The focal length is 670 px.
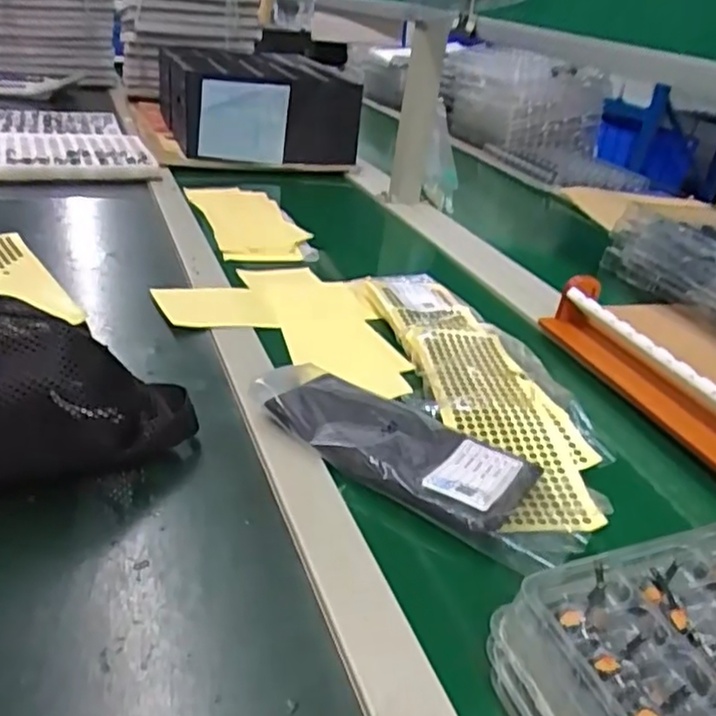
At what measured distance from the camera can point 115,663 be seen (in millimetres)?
320

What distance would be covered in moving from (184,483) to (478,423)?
8.59 inches

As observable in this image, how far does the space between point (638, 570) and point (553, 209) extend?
1072 millimetres

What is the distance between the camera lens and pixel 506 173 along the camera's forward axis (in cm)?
141.2

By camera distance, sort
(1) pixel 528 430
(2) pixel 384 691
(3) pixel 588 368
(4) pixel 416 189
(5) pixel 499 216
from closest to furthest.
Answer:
(2) pixel 384 691, (1) pixel 528 430, (3) pixel 588 368, (4) pixel 416 189, (5) pixel 499 216

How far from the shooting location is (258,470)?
1.465ft

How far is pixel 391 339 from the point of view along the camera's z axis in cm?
66.8

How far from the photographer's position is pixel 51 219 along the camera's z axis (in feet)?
2.69

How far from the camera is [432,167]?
1.08 metres

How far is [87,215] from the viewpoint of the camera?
0.95 metres

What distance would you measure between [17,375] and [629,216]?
2.736 feet

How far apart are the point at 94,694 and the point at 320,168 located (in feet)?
3.30

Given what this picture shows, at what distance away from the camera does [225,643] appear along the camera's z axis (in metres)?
0.34

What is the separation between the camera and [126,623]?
0.34 metres

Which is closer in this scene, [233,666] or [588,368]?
[233,666]

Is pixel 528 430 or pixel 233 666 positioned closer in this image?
pixel 233 666

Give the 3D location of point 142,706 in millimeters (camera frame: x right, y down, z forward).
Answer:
(-97, 158, 304)

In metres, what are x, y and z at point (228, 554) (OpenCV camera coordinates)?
(-0.076, 0.115, 0.393)

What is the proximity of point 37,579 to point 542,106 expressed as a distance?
1490mm

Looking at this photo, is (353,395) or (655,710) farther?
(353,395)

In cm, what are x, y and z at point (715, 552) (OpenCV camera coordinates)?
(19.0, 10.3, 35.7)

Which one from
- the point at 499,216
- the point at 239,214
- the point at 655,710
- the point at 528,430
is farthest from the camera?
the point at 499,216

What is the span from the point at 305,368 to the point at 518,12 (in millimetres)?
570
